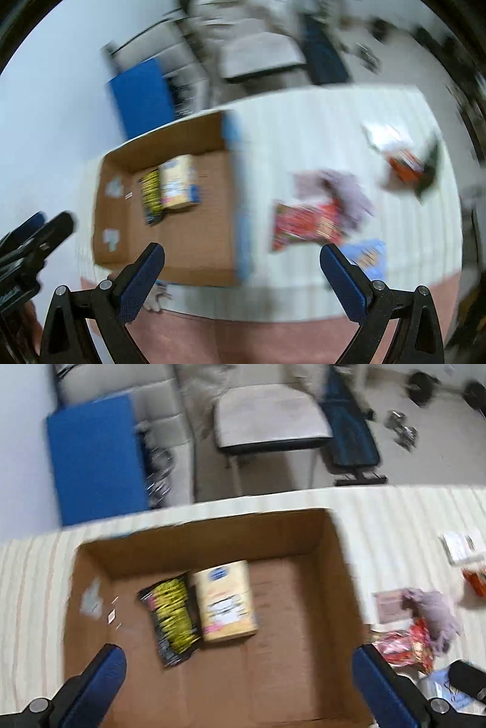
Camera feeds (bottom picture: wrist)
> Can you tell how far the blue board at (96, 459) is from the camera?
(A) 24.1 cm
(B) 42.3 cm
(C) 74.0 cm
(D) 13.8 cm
C
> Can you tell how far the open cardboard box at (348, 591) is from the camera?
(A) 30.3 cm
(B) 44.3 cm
A
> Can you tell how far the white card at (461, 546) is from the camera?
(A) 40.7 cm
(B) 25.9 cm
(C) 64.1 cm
A
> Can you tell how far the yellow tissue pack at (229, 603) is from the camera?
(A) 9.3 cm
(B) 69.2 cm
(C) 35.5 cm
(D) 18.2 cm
C
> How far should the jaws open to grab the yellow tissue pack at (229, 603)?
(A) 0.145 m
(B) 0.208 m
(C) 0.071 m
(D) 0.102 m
C
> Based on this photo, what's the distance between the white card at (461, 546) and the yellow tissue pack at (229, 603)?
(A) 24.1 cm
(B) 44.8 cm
B
